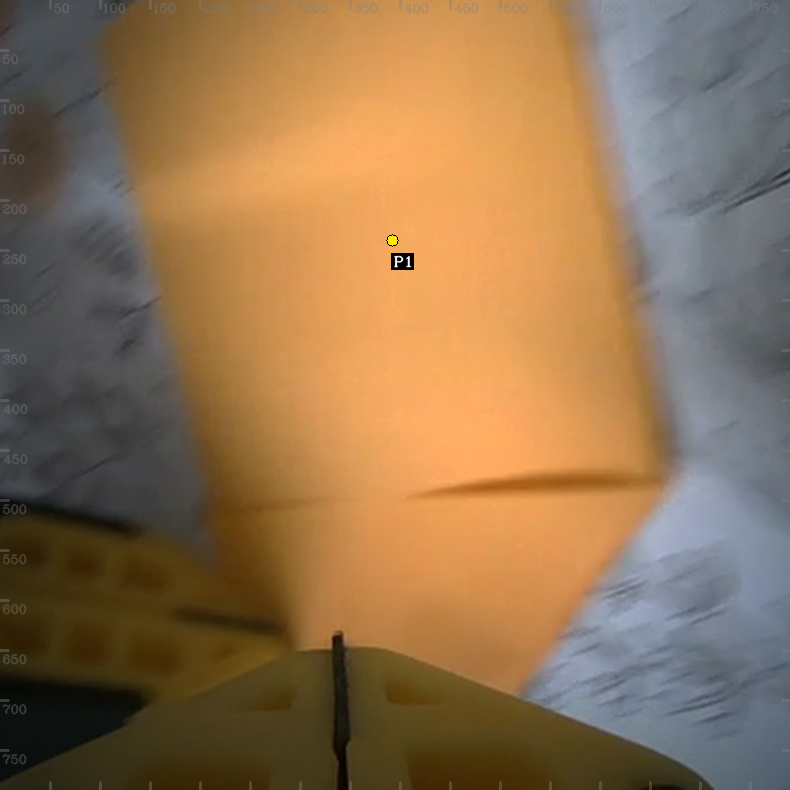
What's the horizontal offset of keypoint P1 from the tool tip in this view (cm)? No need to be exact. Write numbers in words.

One centimetre to the right.

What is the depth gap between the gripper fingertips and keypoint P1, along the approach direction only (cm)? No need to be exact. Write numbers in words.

Seven centimetres.

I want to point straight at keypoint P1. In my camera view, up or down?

Up.

